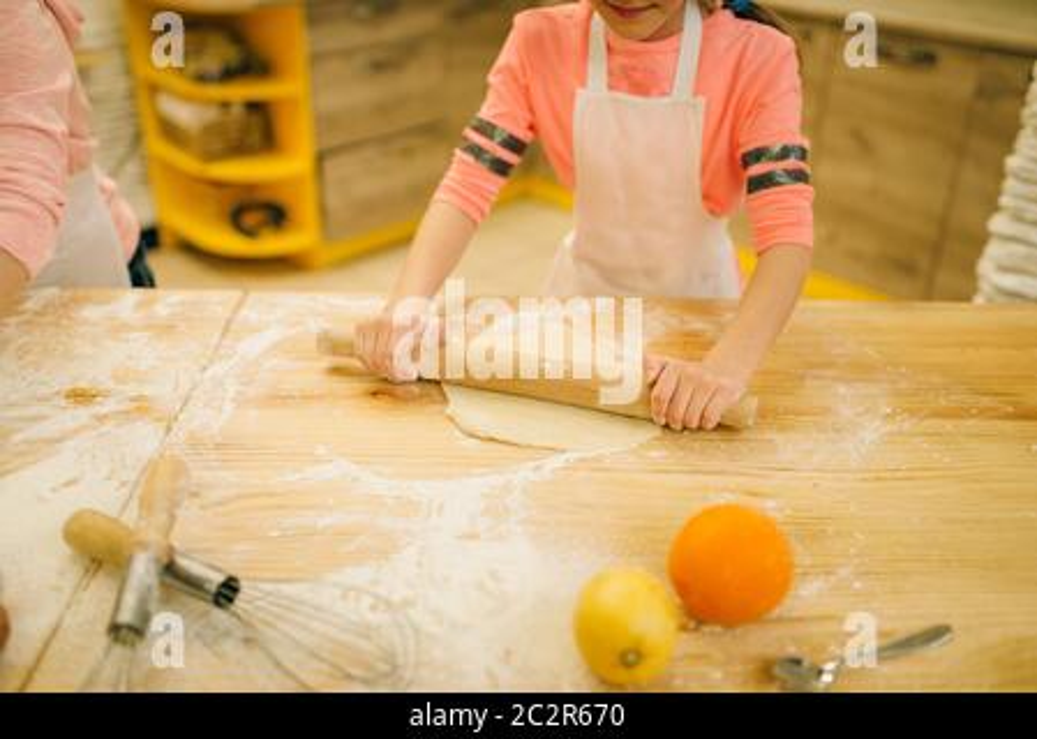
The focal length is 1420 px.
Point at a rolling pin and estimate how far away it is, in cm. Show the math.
Pixel: (548, 386)
Edge pixels: (317, 345), (751, 423)
Size in pixels = √((751 - 317)² + (423 - 345)²) = 441 px
True size ≈ 38.3 cm
Depth = focal length · true size / size in pixels = 1420 · 38.3 / 441 = 123.3 cm
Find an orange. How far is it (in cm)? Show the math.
Pixel: (730, 564)
Edge pixels: (670, 562), (791, 569)
Size in pixels = √((791 - 670)² + (569 - 562)²) = 121 px
True size ≈ 8.1 cm
Depth = focal length · true size / size in pixels = 1420 · 8.1 / 121 = 95.1 cm
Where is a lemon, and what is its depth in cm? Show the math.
Pixel: (627, 626)
Edge pixels: (617, 569), (633, 684)
Size in pixels = √((633 - 617)² + (684 - 569)²) = 116 px
True size ≈ 7.5 cm
Depth = focal length · true size / size in pixels = 1420 · 7.5 / 116 = 91.8 cm
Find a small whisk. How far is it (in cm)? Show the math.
Pixel: (282, 613)
Edge pixels: (65, 525), (412, 663)
Size in pixels = √((412 - 65)² + (663 - 525)²) = 373 px
True size ≈ 25.4 cm
Depth = focal length · true size / size in pixels = 1420 · 25.4 / 373 = 96.7 cm
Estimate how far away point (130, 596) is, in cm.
93.9
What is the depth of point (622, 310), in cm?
140.0
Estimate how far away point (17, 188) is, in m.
1.24
